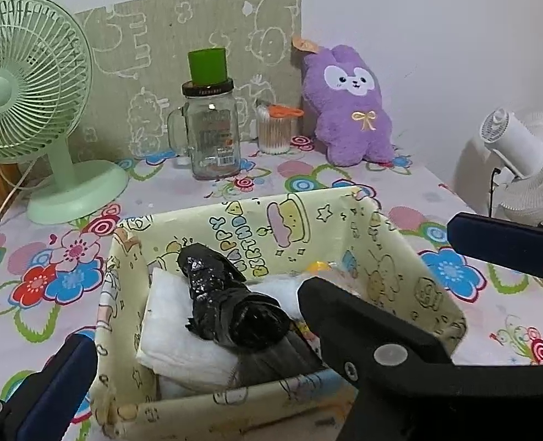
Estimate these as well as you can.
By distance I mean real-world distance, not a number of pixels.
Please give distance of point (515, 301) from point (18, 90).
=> 58.1 centimeters
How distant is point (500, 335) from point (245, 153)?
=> 46.8 centimeters
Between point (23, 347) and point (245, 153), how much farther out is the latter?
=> 33.1 centimeters
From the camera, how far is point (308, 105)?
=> 58.6 centimeters
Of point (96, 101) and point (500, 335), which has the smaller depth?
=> point (500, 335)
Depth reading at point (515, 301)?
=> 28.8 centimeters
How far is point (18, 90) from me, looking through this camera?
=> 27.1 centimeters
